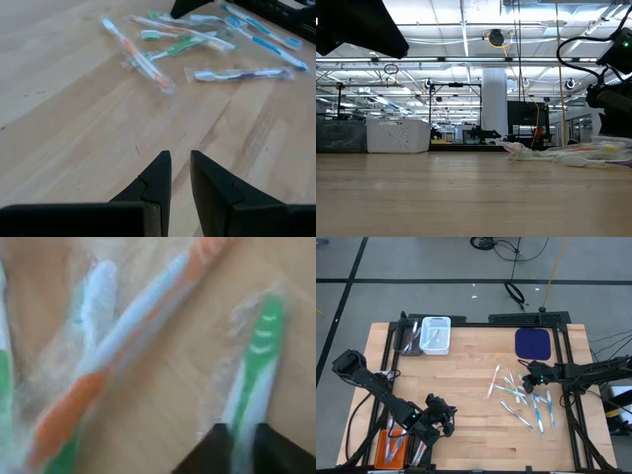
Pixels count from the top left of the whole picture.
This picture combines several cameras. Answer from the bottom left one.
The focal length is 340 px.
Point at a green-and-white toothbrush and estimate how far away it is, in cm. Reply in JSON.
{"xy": [257, 345], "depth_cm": 10.7}
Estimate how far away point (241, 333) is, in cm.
11.0
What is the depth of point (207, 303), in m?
0.116
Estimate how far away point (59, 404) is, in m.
0.120
